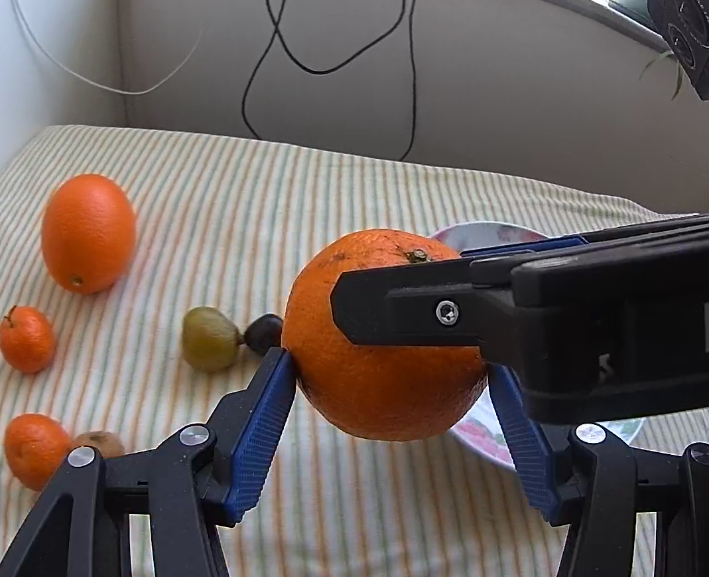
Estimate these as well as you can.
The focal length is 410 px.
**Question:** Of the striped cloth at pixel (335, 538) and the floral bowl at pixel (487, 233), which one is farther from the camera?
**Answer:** the floral bowl

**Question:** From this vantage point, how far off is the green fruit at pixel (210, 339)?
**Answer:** 19.9 cm

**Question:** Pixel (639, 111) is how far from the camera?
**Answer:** 48.1 cm

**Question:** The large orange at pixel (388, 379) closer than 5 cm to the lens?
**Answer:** nope

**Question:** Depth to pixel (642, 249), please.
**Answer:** 4.0 cm

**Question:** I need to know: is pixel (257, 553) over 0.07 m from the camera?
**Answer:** yep

